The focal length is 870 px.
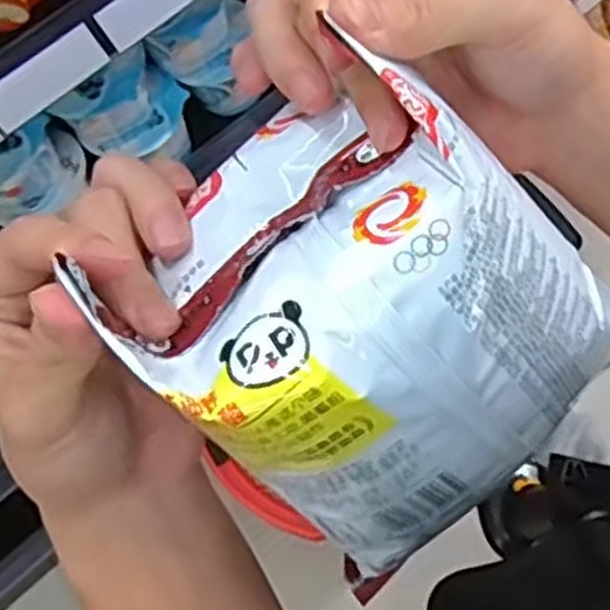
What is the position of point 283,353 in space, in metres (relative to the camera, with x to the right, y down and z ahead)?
(-0.005, 0.013, 0.241)

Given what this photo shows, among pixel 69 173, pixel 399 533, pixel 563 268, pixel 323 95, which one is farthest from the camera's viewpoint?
pixel 69 173

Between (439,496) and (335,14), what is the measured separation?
170mm

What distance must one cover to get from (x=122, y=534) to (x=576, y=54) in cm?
22.5

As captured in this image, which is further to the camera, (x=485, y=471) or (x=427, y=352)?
(x=485, y=471)

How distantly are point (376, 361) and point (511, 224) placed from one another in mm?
62

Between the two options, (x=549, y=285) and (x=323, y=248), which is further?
(x=549, y=285)

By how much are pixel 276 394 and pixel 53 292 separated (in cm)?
6.5

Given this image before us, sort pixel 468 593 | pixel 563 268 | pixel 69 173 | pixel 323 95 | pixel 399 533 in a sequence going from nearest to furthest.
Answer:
pixel 323 95 → pixel 563 268 → pixel 399 533 → pixel 468 593 → pixel 69 173

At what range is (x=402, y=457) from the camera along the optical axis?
10.81 inches

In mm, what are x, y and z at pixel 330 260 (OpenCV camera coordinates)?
(7, -13, 240)

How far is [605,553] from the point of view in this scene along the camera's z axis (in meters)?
0.512

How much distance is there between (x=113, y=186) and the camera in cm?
28.4

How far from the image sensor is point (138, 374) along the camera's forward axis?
240 mm

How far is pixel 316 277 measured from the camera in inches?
9.45

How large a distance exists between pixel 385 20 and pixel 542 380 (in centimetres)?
13.5

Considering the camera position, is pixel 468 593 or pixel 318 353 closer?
pixel 318 353

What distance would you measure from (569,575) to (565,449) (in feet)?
0.812

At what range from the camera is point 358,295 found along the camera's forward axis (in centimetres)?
23.6

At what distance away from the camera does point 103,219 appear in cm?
27.7

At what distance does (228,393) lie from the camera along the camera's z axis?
0.240 metres

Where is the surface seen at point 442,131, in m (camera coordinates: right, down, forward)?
(0.038, -0.048, 0.236)

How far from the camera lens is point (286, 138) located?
0.280 m
